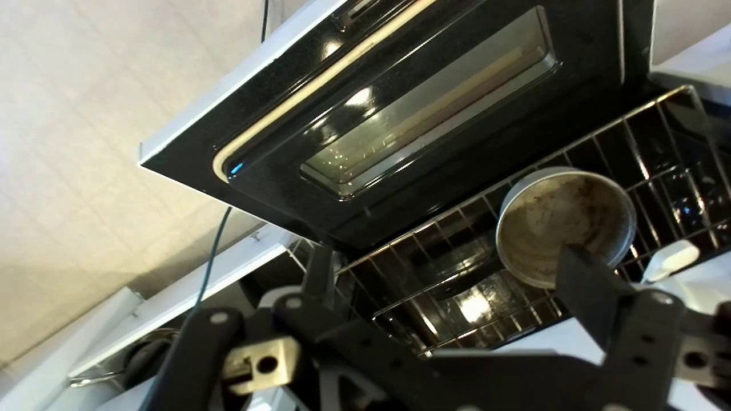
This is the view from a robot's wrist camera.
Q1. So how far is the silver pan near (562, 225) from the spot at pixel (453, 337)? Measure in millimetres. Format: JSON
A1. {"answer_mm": 357}

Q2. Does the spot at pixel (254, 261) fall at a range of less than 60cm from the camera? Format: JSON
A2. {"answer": false}

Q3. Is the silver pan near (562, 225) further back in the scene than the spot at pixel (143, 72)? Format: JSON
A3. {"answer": false}

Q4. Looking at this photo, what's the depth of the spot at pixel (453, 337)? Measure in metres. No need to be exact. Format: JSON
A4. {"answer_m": 0.83}

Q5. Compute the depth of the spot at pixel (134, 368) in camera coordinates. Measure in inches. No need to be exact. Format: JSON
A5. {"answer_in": 47}

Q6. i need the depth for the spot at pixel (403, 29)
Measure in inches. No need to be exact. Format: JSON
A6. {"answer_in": 20}

